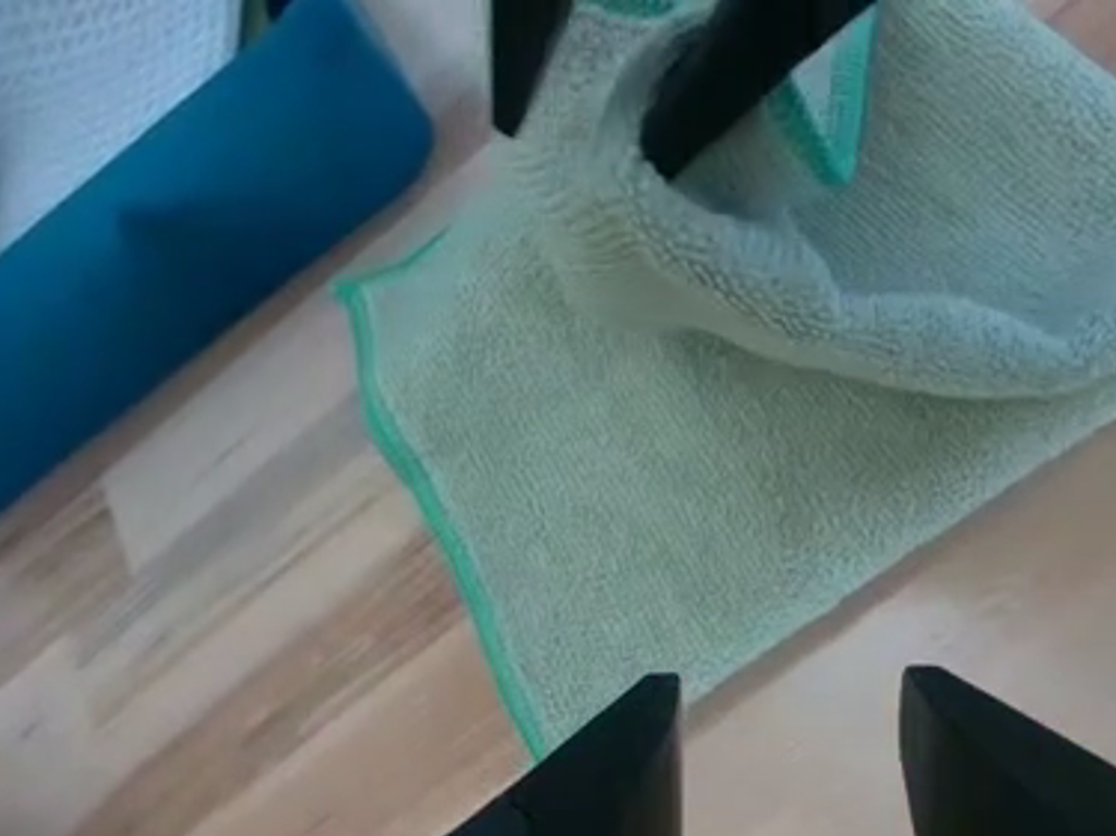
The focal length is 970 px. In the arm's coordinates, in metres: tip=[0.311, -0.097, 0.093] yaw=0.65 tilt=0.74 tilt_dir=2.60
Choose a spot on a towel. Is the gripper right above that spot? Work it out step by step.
Towel: at (718, 447)
Going straight down, the gripper lands at: (905, 784)
Gap right in the picture ≈ -0.040 m
Gap up in the picture ≈ 0.082 m
Picture right, in the arm's axes = (cos(yaw), sin(yaw)) = (cos(0.65), sin(0.65)) = (0.796, 0.605)
Picture up, in the arm's axes = (-sin(yaw), cos(yaw)) = (-0.605, 0.796)
Move = gap right × picture right + gap up × picture up = -0.040 × (0.796, 0.605) + 0.082 × (-0.605, 0.796) = (-0.081, 0.041) m
New position = tip + move = (0.311, -0.097) + (-0.081, 0.041) = (0.230, -0.056) m
Distance to move = √((-0.081)² + 0.041²) = 0.091 m
Lined up (within 0.02 m)? 0.091 ≥ 0.02, so no
